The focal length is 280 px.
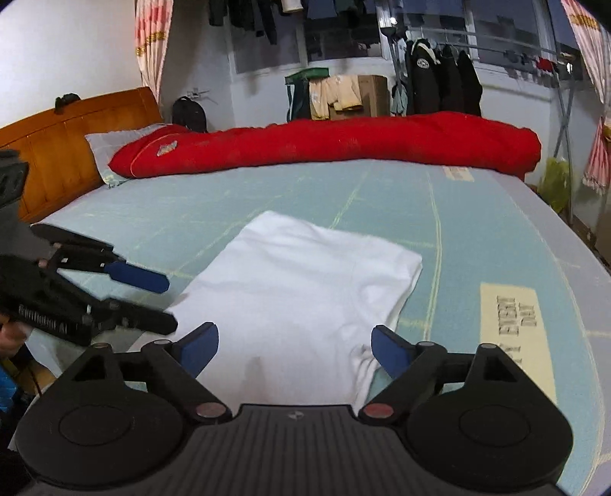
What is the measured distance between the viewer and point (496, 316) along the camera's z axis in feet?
0.734

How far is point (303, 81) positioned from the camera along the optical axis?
1835 millimetres

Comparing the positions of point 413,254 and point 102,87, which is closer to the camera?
point 413,254

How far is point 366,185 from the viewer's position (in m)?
0.580

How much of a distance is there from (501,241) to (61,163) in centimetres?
179.9

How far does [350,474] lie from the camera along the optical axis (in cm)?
4.0

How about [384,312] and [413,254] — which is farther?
[413,254]

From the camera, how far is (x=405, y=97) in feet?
5.637

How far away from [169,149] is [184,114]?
1253mm

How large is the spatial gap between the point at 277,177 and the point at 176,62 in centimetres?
225.0

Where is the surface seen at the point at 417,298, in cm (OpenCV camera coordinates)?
(12.6, 3.8, 26.8)

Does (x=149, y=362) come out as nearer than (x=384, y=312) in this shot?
Yes

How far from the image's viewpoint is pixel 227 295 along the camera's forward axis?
0.950 ft

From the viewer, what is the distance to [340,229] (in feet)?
1.341

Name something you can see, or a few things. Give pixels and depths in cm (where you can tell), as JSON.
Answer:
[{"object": "red quilt", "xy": [325, 147], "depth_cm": 80.5}, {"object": "wooden headboard", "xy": [57, 153]}, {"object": "bed", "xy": [477, 214], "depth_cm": 41.3}, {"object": "folded white garment", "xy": [302, 290], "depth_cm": 27.6}]

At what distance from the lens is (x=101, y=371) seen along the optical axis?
0.072 m

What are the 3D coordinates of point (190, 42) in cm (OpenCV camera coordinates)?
(-101.6, -213.1, 198.6)

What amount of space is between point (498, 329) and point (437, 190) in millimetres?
397
